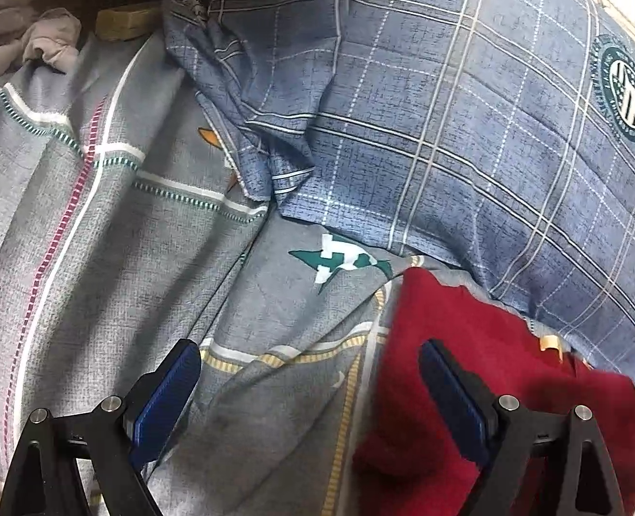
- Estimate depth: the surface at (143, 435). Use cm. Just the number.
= 6.0
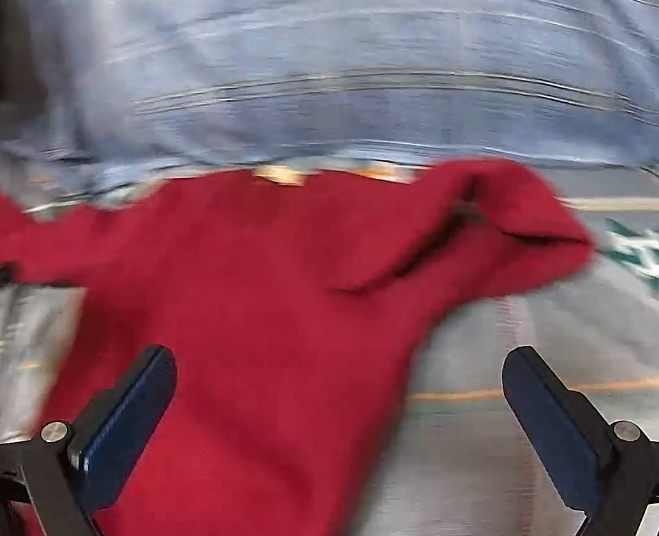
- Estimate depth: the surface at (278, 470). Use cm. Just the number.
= 23.4
